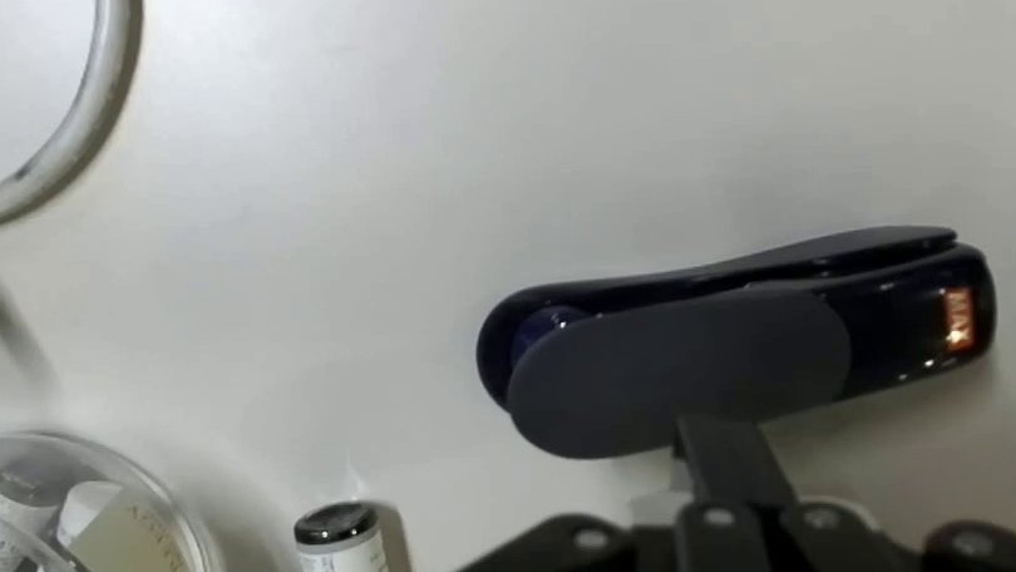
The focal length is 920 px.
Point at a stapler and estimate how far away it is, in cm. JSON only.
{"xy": [759, 336], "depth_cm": 21.2}
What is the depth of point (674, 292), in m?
0.247
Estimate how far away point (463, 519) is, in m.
0.282
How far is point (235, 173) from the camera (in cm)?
25.5
